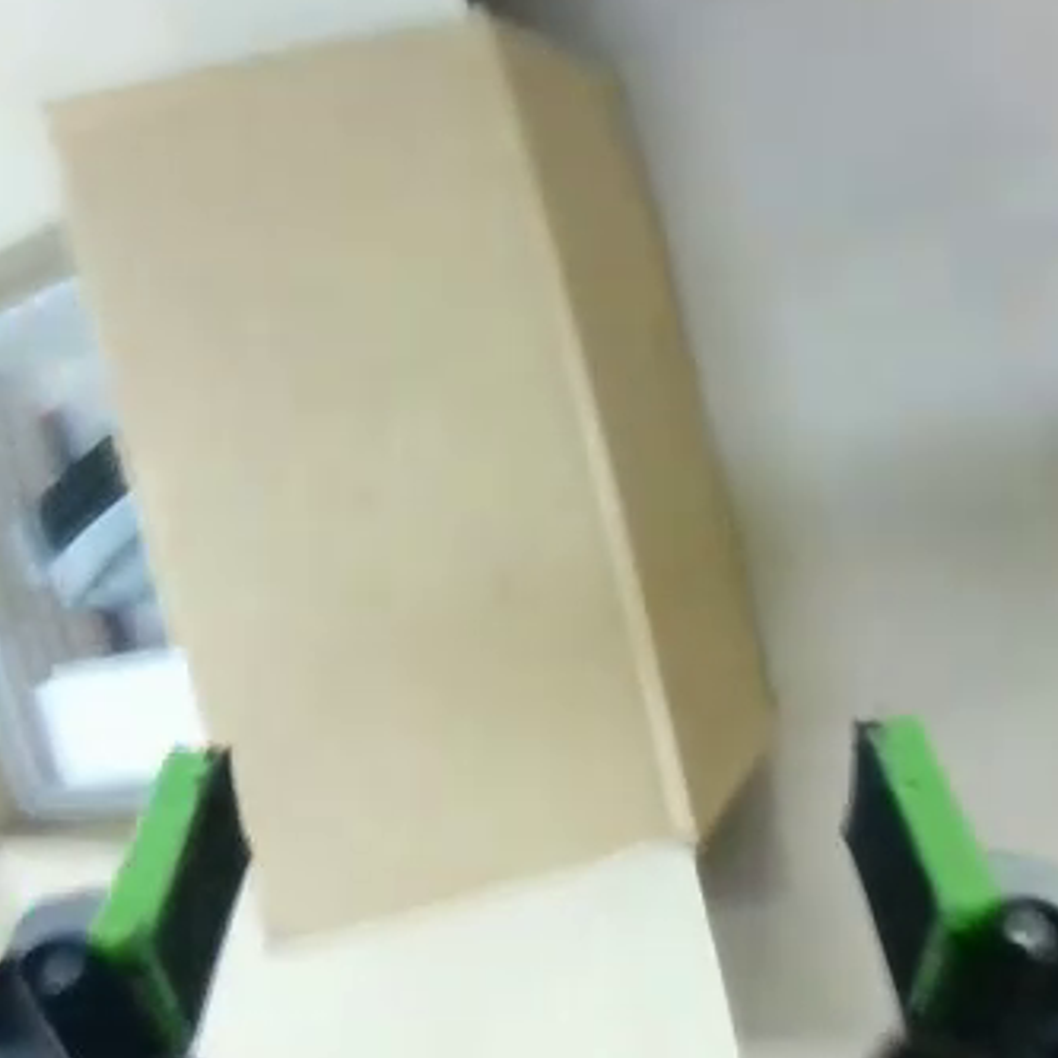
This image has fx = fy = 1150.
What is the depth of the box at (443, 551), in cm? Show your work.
Real size ≈ 24.4 cm
Endpoints: (318, 49), (523, 872)
Size in pixels = √((523 − 318)² + (872 − 49)²) = 848 px
Depth = focal length × real size ÷ size in pixels = 1150 × 24.4 ÷ 848 = 33.1 cm
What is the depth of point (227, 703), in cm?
31.9
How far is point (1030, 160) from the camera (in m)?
0.34
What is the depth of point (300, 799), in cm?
32.0
